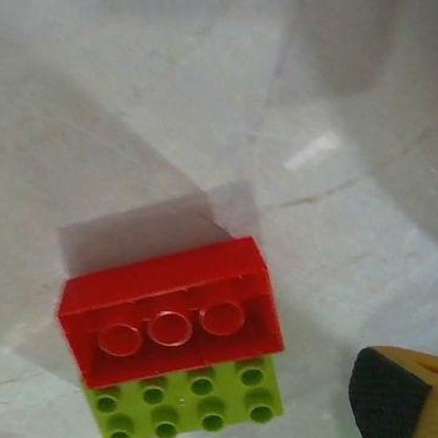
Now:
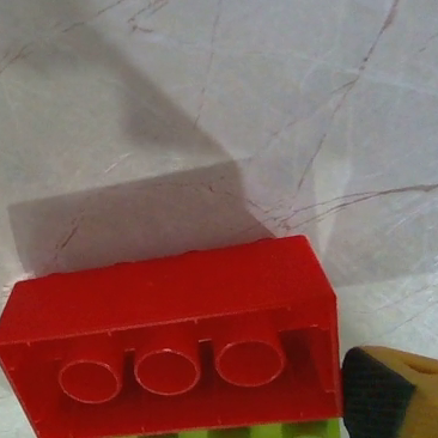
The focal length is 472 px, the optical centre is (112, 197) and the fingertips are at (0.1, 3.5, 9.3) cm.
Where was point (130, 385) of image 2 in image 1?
[145, 343]
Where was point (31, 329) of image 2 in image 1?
[84, 303]
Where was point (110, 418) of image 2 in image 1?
[132, 367]
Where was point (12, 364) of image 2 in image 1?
[70, 330]
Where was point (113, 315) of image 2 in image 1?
[135, 290]
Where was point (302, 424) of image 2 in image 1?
[253, 359]
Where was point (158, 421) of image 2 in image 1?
[165, 366]
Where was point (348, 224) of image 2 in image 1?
[268, 227]
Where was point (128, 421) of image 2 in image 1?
[145, 369]
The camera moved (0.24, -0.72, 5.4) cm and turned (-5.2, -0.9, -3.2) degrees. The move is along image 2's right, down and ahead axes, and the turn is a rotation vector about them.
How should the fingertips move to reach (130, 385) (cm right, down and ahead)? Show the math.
In image 1: (145, 343)
Lens distortion: small
With the camera's turn undone = (145, 343) rotated by (5.2, 0.9, 3.2) degrees = (145, 299)
Parallax in y = 299 − 385 = -86 px
Pixels from centre = 299 − 197 = 102 px
Depth = (focal length × move down − pixels from centre × move ahead) ÷ parallax = (472 × (-0.72) − 102 × 5.4) ÷ (-86) = (-339.84 − 550.8) ÷ (-86) = -890.64 ÷ (-86) = 10.4 cm
Right of the camera = (x − centre x) × depth ÷ focal length = (130 − 112) × 10.4 ÷ 472 = 0.4 cm
Down from the camera = (y − centre y) × depth ÷ focal length = (385 − 197) × 10.4 ÷ 472 = 4.1 cm
Offset = (right, down, depth) − fingertips = (0.4, 4.1, 10.4) − (0.1, 3.5, 9.3) = (0.3, 0.6, 1.1) cm
Between the fingers? maybe
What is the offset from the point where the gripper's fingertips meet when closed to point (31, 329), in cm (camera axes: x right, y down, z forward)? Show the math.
In image 1: (84, 303)
Lens distortion: small
With the camera's turn undone = (84, 303) rotated by (5.2, 0.9, 3.2) degrees = (87, 257)
Parallax in y = 257 − 329 = -72 px
Pixels from centre = 257 − 197 = 60 px
Depth = (focal length × move down − pixels from centre × move ahead) ÷ parallax = (472 × (-0.72) − 60 × 5.4) ÷ (-72) = (-339.84 − 324) ÷ (-72) = -663.84 ÷ (-72) = 9.2 cm
Right of the camera = (x − centre x) × depth ÷ focal length = (31 − 112) × 9.2 ÷ 472 = -1.6 cm
Down from the camera = (y − centre y) × depth ÷ focal length = (329 − 197) × 9.2 ÷ 472 = 2.6 cm
Offset = (right, down, depth) − fingertips = (-1.6, 2.6, 9.2) − (0.1, 3.5, 9.3) = (-1.7, -0.9, -0.1) cm
Between the fingers? yes
